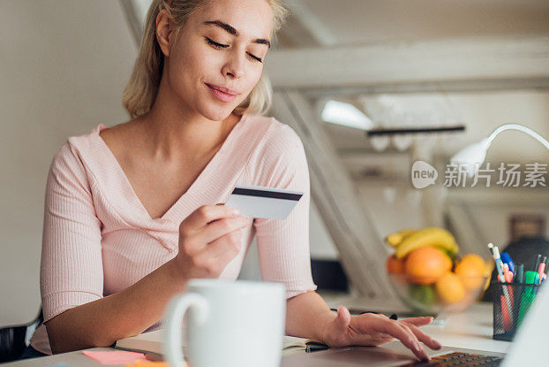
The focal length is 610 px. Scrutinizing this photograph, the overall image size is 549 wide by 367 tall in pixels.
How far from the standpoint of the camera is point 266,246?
1.24m

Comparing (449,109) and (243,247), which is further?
(449,109)

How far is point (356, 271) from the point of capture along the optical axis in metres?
2.26

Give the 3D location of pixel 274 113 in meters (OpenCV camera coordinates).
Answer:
(0.00, -0.26, 2.29)

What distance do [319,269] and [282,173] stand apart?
183 centimetres

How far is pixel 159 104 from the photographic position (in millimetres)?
1367

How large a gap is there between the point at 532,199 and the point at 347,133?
10.1 ft

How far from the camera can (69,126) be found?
288 centimetres

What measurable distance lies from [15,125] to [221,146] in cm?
157

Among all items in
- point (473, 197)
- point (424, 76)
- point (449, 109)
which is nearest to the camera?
point (424, 76)

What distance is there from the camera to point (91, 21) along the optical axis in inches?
118

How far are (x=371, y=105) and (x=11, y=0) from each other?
2.18m

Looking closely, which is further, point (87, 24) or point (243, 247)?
point (87, 24)

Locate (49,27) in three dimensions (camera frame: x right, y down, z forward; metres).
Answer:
(-1.00, -0.69, 2.69)

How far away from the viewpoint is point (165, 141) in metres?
1.34

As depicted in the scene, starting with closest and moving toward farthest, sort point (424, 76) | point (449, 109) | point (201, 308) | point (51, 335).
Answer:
1. point (201, 308)
2. point (51, 335)
3. point (424, 76)
4. point (449, 109)

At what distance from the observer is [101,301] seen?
971mm

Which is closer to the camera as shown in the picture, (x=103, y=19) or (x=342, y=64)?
(x=342, y=64)

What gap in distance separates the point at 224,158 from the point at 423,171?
98cm

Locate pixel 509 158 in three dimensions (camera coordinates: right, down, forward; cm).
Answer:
(92, -10, 241)

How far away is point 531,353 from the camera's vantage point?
0.59m

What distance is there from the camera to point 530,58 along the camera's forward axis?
77.0 inches

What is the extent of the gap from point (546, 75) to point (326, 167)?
2.72 ft
